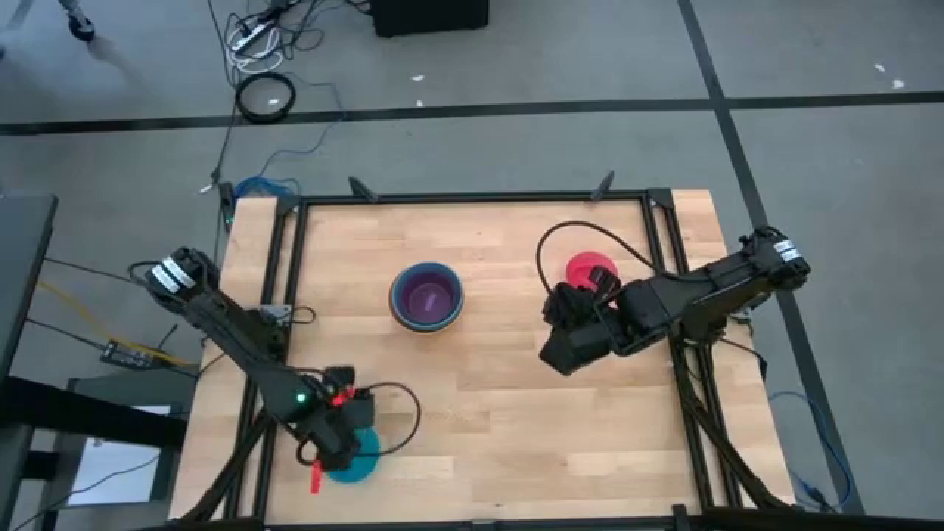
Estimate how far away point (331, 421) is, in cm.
73.9
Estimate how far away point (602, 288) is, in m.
0.77
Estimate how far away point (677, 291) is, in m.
0.61
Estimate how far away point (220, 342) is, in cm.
65.8
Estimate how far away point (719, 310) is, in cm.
84.2
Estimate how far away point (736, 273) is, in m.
0.62
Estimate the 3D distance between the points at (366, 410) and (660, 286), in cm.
53.3
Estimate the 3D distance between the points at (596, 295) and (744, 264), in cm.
22.2
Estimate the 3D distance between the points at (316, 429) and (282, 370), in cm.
10.9
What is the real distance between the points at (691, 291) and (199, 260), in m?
0.69
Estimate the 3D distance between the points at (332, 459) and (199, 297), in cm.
30.6
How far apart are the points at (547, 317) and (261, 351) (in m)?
0.42
